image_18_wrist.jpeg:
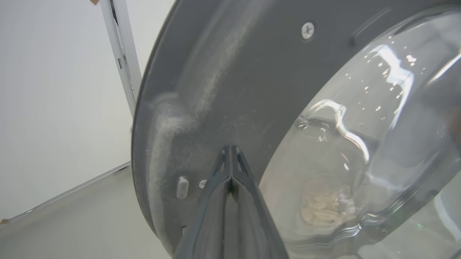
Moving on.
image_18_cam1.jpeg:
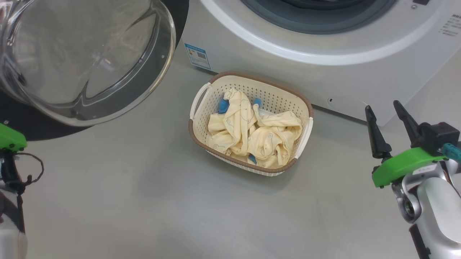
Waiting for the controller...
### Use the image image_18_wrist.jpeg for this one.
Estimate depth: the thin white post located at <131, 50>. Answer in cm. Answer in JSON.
{"value_cm": 52.2}

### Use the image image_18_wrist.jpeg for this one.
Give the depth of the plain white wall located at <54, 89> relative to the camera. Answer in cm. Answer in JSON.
{"value_cm": 44.2}

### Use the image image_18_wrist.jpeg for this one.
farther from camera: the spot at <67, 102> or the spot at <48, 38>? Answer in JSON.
{"value": "spot at <67, 102>"}

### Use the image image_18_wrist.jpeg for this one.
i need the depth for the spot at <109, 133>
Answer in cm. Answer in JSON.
{"value_cm": 57.4}

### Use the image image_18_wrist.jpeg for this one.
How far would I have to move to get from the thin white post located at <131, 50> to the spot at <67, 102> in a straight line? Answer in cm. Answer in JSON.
{"value_cm": 22.6}

